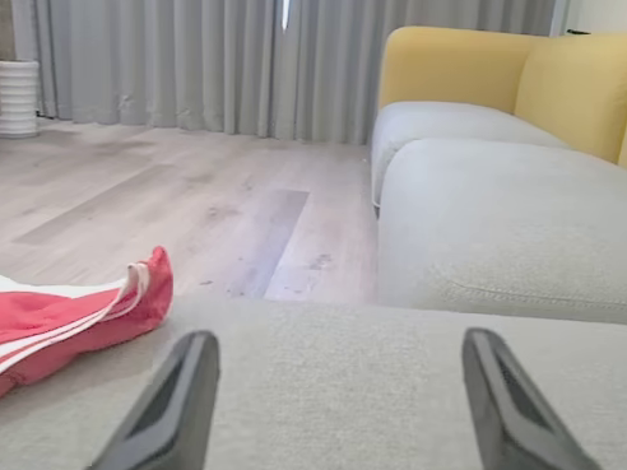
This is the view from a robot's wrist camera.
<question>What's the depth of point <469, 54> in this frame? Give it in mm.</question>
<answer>2818 mm</answer>
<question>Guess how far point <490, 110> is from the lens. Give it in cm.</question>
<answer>262.2 cm</answer>
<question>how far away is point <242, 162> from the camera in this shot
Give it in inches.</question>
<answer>119.2 in</answer>
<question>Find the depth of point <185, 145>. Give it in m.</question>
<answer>3.320 m</answer>
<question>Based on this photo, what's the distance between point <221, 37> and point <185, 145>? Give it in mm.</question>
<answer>810 mm</answer>
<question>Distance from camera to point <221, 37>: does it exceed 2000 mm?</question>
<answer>Yes</answer>
